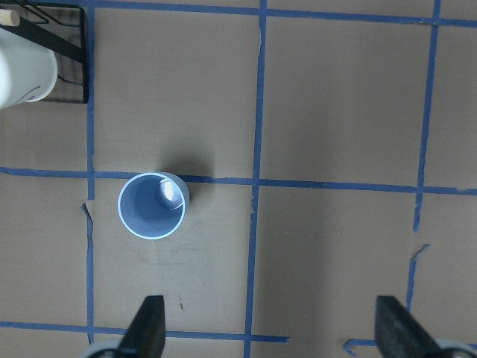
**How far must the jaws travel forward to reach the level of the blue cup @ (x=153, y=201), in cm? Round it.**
34

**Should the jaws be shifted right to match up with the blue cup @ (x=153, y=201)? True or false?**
false

